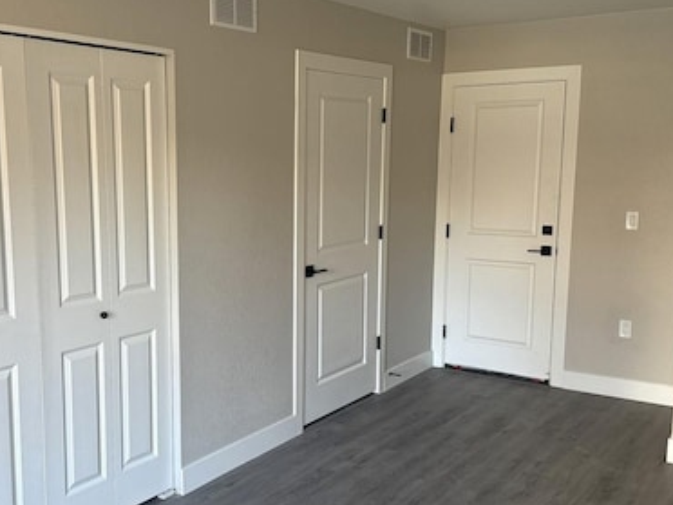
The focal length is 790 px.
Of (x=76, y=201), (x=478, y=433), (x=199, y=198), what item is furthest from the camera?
(x=478, y=433)

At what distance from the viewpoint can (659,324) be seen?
5.18 metres

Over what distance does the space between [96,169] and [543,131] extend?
11.0 feet

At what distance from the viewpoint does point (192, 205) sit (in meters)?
3.54

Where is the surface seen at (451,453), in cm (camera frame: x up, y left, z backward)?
(-107, -60, -428)

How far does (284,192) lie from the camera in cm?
416

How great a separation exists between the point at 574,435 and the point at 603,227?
142 centimetres

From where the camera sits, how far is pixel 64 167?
9.62 feet

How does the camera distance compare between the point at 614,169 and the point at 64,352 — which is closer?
the point at 64,352

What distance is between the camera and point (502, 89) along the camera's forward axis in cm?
555

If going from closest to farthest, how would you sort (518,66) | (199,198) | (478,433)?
1. (199,198)
2. (478,433)
3. (518,66)

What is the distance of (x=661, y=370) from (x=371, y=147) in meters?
2.30

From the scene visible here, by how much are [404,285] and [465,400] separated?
2.88ft

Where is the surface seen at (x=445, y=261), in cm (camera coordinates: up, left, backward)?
(-7, -78, -585)

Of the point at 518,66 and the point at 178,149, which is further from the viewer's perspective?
the point at 518,66

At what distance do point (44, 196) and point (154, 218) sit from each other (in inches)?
23.4

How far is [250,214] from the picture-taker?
3.93 meters

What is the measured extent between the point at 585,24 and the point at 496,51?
22.5 inches

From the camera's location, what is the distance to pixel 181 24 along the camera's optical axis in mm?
3416

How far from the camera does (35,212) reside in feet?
9.28

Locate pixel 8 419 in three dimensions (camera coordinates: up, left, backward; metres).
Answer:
(-0.62, 1.21, -2.80)

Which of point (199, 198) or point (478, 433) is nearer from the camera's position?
point (199, 198)

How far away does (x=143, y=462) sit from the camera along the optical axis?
3.43m
